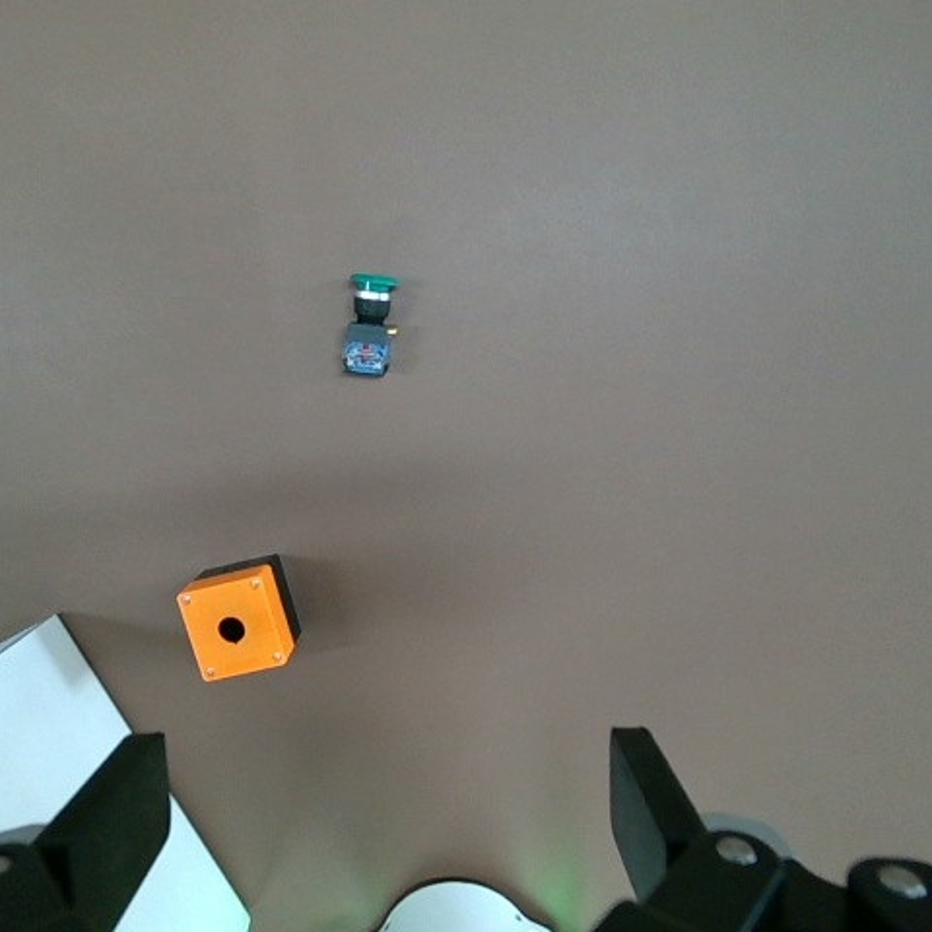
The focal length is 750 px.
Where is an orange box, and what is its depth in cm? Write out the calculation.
Position in the image: (237, 612)
Opposite edges: (189, 634), (291, 604)
Span in pixels = √((291 - 189)² + (634 - 604)²) = 106 px
Physical span ≈ 8.5 cm
Depth = focal length · physical span / span in pixels = 750 · 8.5 / 106 = 60.1 cm
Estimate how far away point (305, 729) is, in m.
0.69
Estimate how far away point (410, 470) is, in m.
0.64
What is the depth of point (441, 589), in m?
0.66
